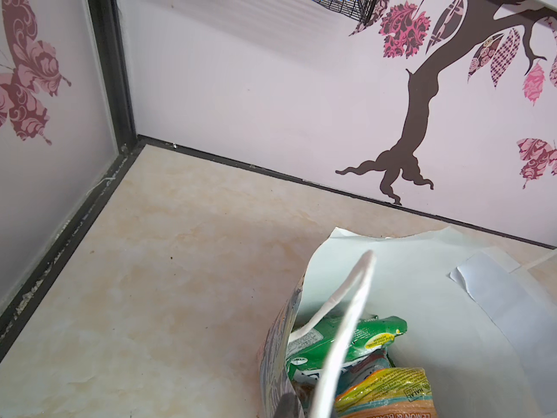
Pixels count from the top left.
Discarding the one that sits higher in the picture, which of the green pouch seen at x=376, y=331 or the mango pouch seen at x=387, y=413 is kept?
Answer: the mango pouch
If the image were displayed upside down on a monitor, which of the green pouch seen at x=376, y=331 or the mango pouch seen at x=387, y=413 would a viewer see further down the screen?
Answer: the green pouch
